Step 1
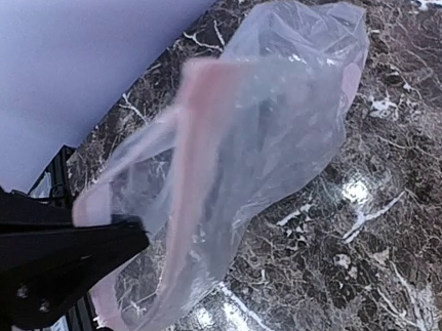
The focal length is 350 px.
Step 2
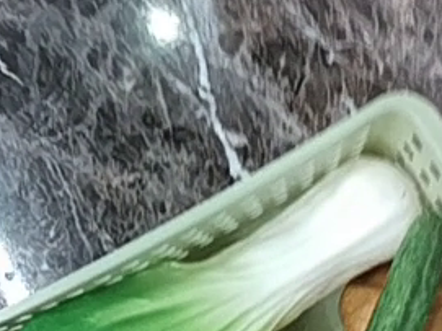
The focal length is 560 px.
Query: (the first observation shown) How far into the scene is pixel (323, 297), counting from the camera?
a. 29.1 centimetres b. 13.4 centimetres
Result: a
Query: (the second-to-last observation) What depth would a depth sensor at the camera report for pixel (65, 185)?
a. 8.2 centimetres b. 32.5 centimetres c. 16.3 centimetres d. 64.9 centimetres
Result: d
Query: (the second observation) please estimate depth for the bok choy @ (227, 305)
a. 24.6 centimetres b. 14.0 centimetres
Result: a
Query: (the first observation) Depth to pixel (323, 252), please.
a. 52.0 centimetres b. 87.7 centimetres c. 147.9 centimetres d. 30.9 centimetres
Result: d
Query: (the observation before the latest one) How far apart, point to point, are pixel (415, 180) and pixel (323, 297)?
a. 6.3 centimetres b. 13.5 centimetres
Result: b
